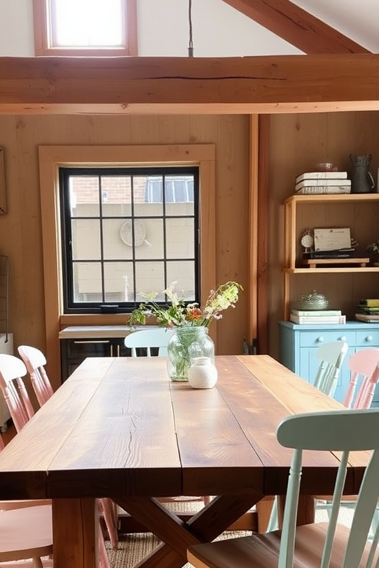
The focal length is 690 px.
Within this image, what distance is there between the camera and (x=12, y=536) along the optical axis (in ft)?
6.52

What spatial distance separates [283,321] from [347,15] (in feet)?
6.92

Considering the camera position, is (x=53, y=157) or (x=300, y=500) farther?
(x=53, y=157)

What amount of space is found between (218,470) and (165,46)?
156 inches

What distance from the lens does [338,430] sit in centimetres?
137

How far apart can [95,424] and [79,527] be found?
369 millimetres

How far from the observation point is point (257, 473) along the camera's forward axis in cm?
158

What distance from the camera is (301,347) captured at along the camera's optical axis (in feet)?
15.7

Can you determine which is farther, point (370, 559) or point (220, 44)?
point (220, 44)

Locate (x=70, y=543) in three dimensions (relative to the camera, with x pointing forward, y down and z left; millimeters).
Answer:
(1780, 696, 319)

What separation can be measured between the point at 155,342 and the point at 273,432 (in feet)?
6.81

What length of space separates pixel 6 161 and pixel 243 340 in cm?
229

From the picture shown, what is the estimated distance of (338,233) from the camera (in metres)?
5.23

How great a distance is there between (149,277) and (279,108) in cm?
221

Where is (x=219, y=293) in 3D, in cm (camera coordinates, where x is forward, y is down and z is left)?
(293, 4, -13)

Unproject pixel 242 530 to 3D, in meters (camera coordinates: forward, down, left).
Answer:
(3.01, 1.11, -0.24)

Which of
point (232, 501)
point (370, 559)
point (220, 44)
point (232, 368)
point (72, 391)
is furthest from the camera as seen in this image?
point (220, 44)

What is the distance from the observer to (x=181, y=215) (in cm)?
557

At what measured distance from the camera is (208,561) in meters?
1.69

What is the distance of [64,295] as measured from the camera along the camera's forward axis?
18.0 feet

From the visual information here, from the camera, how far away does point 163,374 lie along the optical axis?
3.03 metres

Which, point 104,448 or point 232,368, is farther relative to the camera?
point 232,368

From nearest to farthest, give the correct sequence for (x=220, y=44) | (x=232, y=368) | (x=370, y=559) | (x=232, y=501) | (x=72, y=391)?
(x=370, y=559) < (x=232, y=501) < (x=72, y=391) < (x=232, y=368) < (x=220, y=44)
